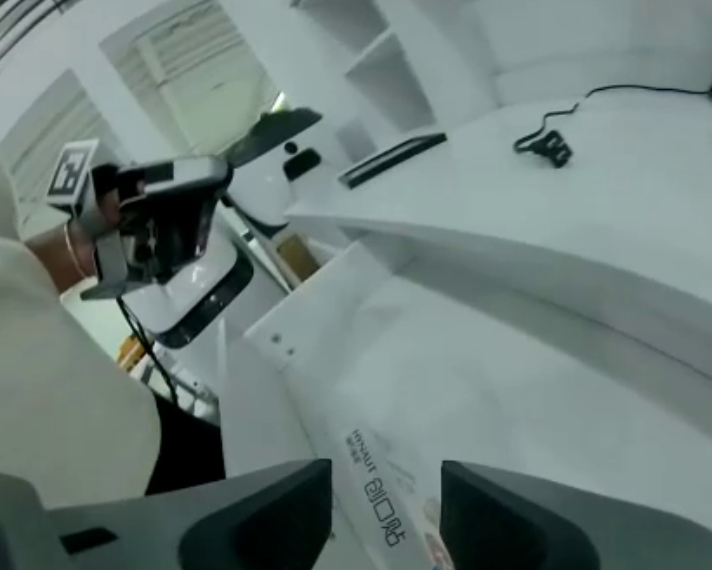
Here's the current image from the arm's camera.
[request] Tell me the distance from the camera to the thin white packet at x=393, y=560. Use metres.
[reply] roughly 0.129 m
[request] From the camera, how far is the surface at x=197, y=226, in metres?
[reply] roughly 0.260 m
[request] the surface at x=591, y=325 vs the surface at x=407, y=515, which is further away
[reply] the surface at x=591, y=325
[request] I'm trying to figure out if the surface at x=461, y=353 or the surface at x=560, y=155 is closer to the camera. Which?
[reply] the surface at x=560, y=155
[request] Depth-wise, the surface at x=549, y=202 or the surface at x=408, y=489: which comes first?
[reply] the surface at x=549, y=202
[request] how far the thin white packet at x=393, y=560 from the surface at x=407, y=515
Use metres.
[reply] roughly 0.038 m
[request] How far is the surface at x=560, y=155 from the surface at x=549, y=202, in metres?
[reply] roughly 0.065 m
